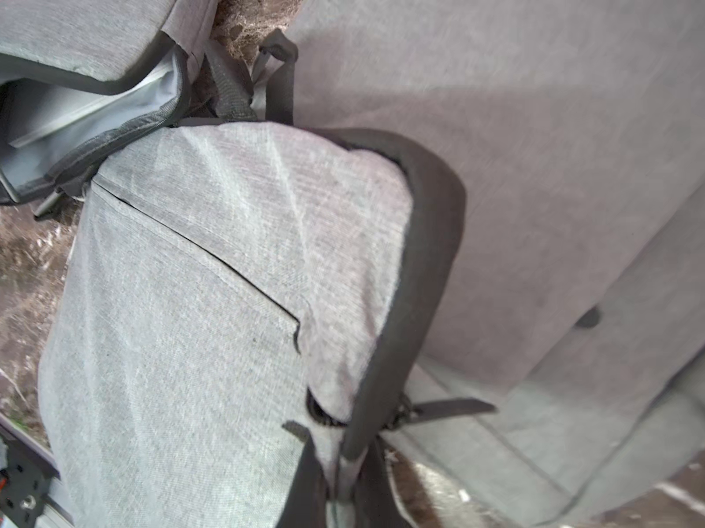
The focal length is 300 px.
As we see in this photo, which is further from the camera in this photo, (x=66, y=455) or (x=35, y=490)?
(x=35, y=490)

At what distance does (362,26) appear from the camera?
0.168 meters

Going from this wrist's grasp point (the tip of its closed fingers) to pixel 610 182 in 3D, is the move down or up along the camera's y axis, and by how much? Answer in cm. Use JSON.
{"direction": "up", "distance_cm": 8.4}

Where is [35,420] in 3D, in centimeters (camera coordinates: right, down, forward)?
(-39.5, 18.2, 34.3)

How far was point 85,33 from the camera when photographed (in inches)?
7.21

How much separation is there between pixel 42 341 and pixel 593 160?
56.5cm

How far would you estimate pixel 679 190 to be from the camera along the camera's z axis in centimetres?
13.1

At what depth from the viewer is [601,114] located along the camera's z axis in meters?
0.141

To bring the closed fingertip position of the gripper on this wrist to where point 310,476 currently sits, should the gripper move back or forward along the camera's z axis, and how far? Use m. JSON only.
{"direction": "back", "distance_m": 0.027}

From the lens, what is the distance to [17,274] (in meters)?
0.380

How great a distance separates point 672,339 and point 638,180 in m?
0.064

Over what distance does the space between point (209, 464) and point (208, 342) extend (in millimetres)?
49

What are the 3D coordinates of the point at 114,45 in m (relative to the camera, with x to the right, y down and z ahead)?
(-0.154, -0.132, 0.182)

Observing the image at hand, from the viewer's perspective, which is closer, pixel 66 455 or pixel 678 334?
pixel 678 334

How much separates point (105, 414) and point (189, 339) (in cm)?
9.8

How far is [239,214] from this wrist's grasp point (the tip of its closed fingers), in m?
0.091

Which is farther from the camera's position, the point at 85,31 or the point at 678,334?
the point at 85,31

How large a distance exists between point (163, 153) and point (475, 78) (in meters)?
0.177

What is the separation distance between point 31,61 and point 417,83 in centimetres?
24.4

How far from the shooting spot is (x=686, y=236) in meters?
0.130

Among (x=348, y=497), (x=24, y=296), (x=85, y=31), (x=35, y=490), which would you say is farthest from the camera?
(x=24, y=296)

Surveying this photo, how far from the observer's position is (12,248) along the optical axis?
38.8cm

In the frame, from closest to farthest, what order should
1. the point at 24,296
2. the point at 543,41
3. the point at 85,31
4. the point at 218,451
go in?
the point at 218,451, the point at 543,41, the point at 85,31, the point at 24,296

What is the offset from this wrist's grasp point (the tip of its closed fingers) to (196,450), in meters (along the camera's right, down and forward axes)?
(-0.065, 0.027, 0.033)

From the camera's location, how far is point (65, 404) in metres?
0.197

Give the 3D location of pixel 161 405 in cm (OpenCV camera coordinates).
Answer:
(-9.7, 6.7, 14.4)

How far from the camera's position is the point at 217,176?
0.138 m
